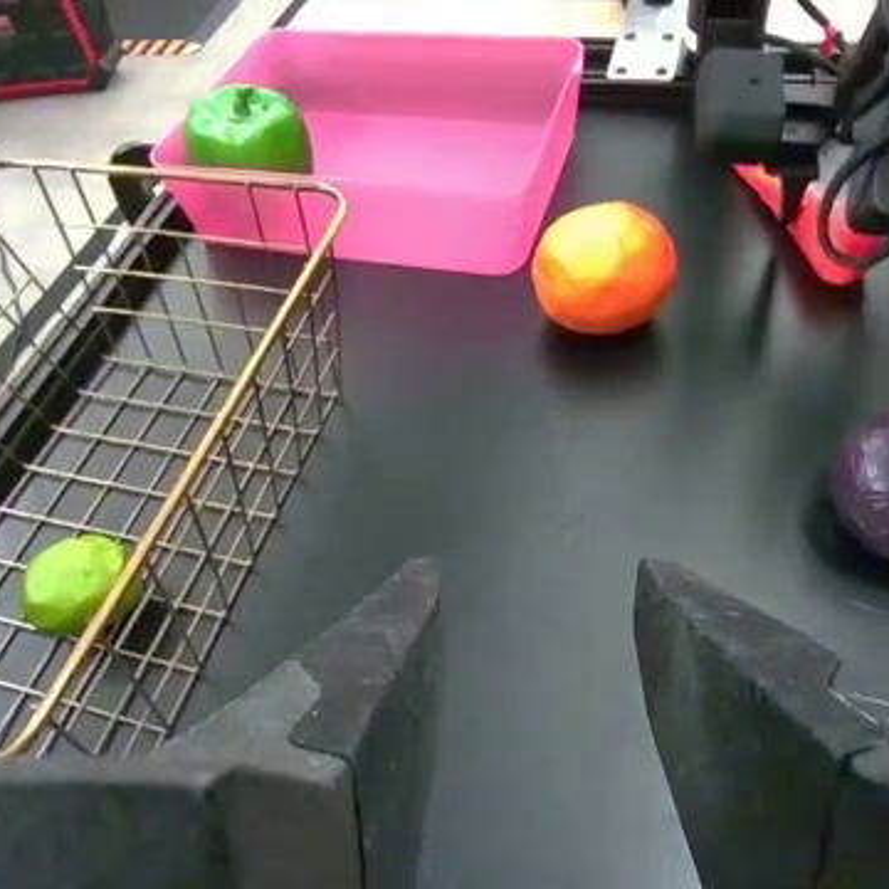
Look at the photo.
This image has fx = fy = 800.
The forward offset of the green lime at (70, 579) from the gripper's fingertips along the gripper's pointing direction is 21.4 centimetres.
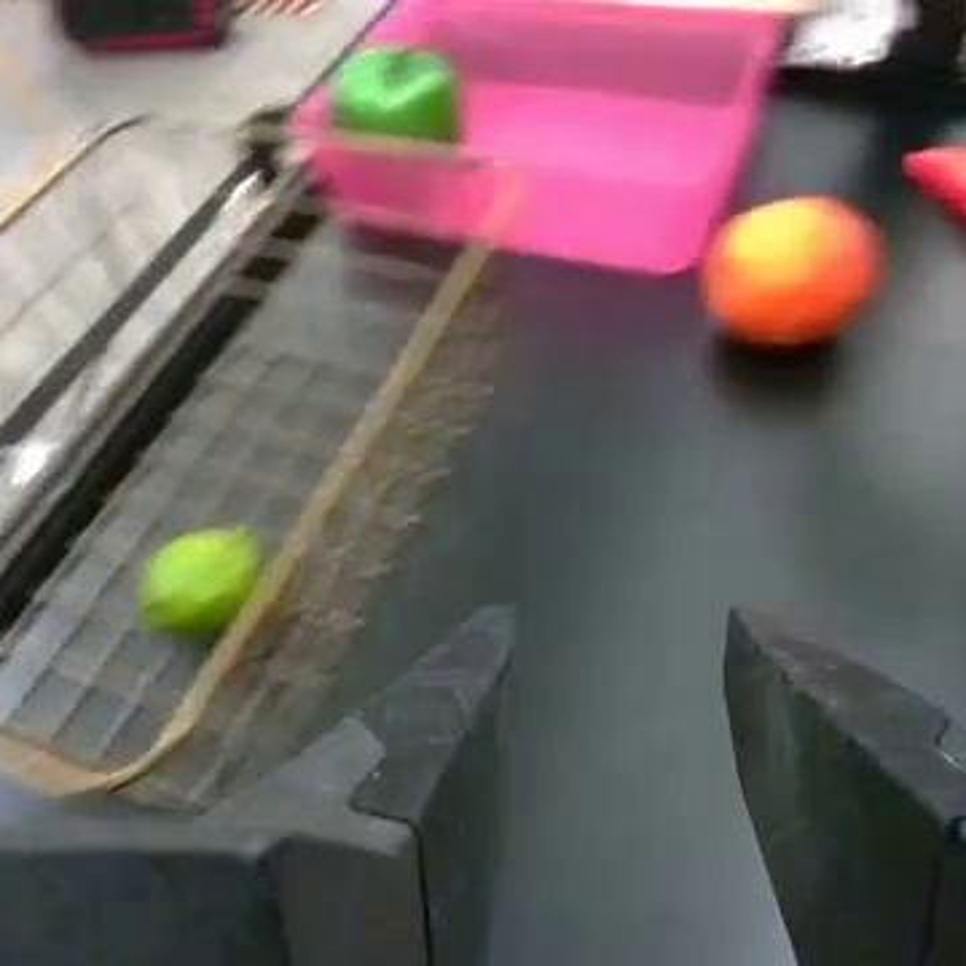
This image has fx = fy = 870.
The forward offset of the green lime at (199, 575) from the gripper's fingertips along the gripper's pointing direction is 22.5 centimetres.
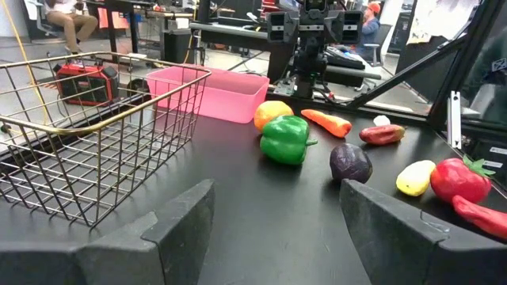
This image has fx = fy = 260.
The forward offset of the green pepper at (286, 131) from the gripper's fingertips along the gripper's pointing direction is 28.6 centimetres.
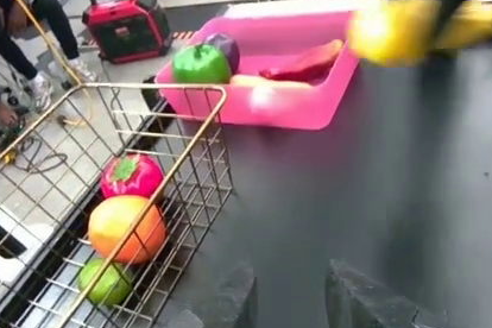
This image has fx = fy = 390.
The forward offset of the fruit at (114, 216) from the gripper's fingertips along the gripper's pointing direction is 25.3 centimetres.
